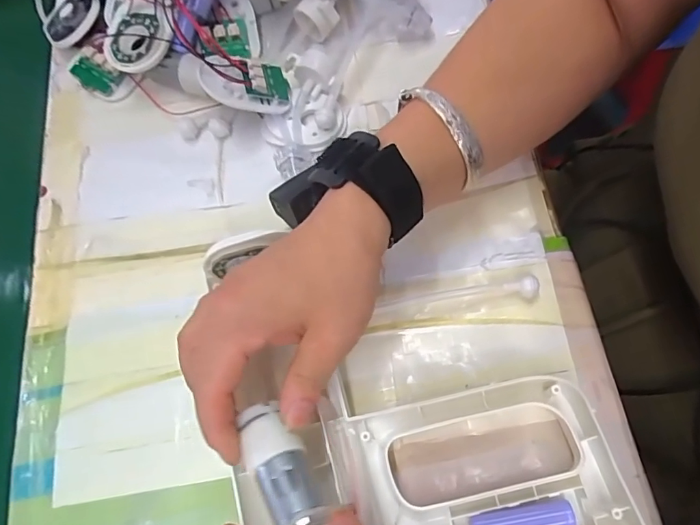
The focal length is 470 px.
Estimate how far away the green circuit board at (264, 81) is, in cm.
32.0
